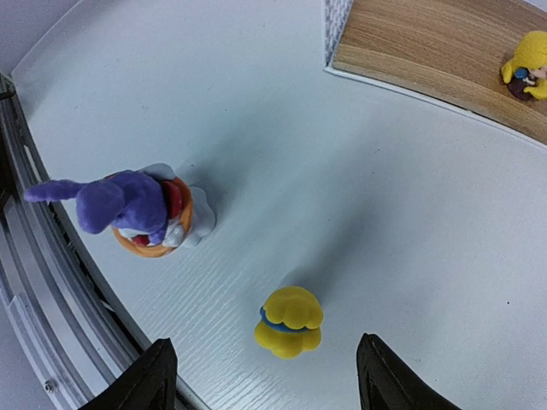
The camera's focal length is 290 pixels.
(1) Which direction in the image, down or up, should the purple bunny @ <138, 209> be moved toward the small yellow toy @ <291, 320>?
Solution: Down.
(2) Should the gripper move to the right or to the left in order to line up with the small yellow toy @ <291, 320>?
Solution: Right.
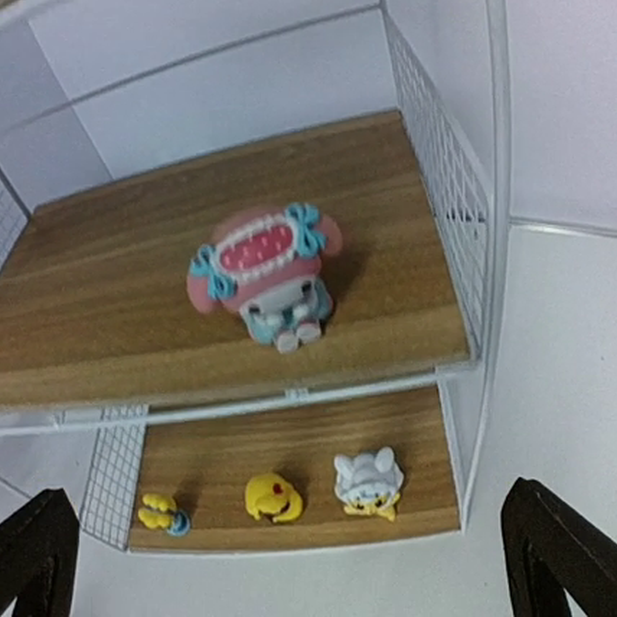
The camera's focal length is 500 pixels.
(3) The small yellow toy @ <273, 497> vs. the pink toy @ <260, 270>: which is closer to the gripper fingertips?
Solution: The pink toy.
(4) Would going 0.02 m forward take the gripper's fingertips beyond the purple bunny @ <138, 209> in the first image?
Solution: No.
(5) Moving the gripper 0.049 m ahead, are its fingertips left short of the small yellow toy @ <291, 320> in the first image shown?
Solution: No.
